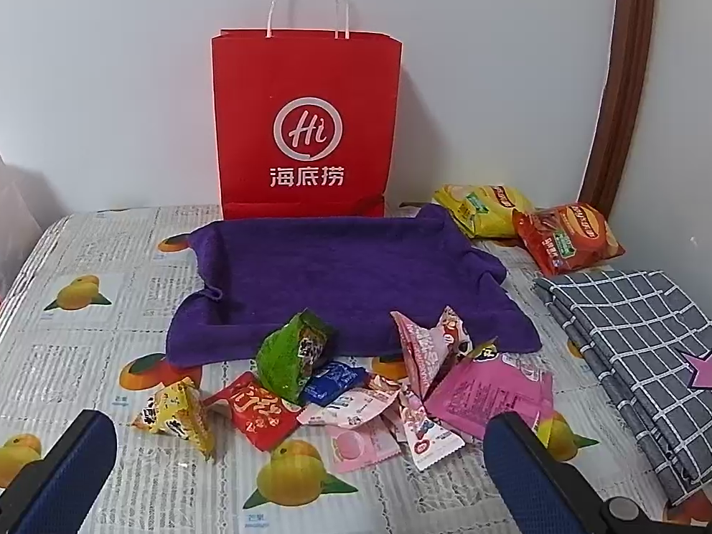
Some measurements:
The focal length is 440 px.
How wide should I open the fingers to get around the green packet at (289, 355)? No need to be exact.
5 cm
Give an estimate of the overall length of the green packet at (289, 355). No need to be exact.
8 cm
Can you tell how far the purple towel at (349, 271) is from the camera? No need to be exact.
54 cm
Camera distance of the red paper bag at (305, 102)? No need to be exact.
49 cm
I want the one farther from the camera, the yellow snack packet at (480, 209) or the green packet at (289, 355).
the yellow snack packet
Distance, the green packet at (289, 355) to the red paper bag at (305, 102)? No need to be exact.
31 cm
